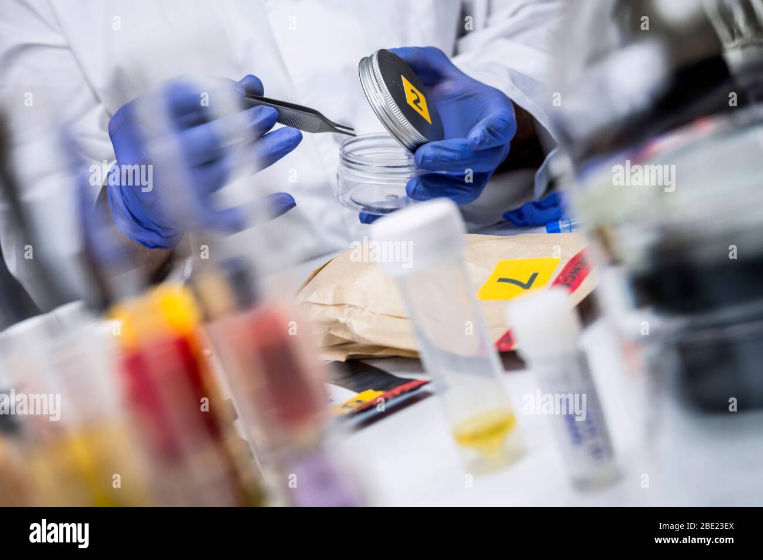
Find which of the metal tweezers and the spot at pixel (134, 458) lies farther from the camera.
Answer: the metal tweezers
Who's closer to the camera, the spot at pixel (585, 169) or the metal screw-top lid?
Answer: the spot at pixel (585, 169)
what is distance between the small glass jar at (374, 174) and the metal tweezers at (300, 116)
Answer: 2.7 inches
